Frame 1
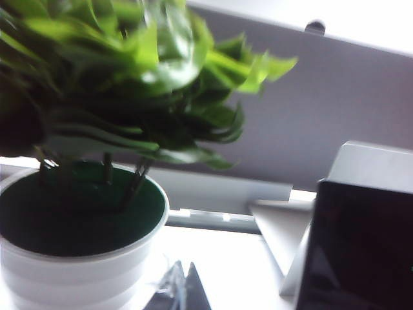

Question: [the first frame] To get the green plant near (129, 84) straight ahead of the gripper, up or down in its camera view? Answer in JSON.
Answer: {"answer": "up"}

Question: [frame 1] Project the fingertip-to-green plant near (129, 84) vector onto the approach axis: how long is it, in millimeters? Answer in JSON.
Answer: {"answer_mm": 110}

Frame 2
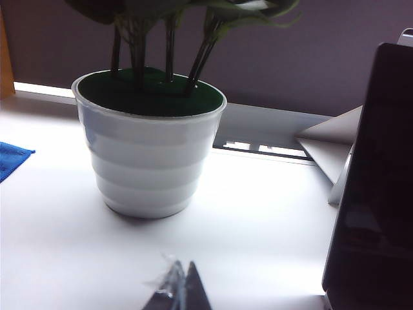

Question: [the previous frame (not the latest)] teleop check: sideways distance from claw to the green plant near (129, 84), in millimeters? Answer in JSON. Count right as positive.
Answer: {"right_mm": -41}

